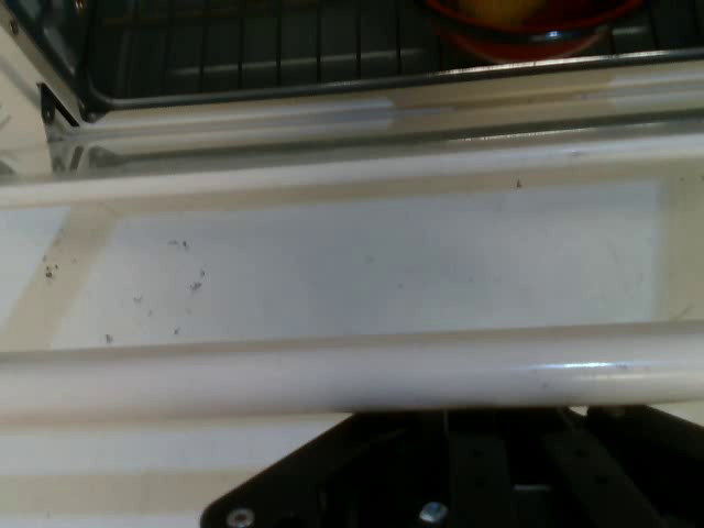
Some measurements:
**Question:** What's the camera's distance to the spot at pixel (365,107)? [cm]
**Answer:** approximately 38.9 cm

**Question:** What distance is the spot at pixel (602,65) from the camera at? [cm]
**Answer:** approximately 37.6 cm

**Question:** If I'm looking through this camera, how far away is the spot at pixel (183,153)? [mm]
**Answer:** approximately 398 mm

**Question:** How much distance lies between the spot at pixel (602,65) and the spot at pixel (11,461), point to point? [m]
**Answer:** approximately 0.395 m

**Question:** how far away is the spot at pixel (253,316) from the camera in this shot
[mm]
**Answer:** approximately 386 mm

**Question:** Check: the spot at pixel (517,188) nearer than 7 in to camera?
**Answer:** nope

